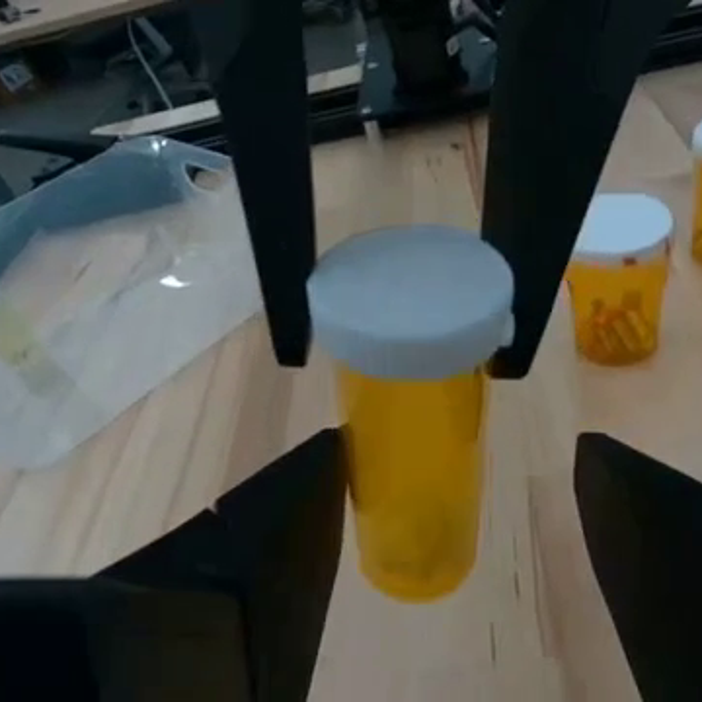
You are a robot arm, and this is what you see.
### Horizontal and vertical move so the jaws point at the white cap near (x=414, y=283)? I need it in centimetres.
left 1.0 cm, up 3.6 cm

